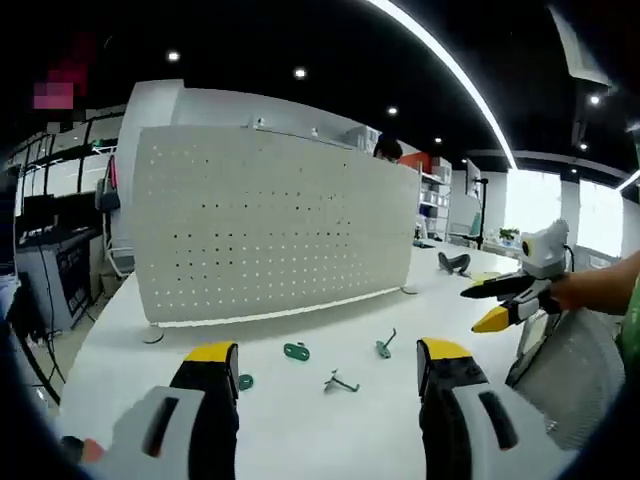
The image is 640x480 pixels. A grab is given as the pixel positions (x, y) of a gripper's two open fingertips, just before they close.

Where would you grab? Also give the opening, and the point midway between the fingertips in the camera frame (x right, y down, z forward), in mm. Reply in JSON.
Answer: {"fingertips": [[272, 349], [321, 359]], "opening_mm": 82, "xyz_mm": [-46, 177, 306]}

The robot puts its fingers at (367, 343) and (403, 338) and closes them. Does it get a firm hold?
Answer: Yes

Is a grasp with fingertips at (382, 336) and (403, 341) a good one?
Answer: Yes

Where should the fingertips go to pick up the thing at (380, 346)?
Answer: [[372, 340], [396, 346]]

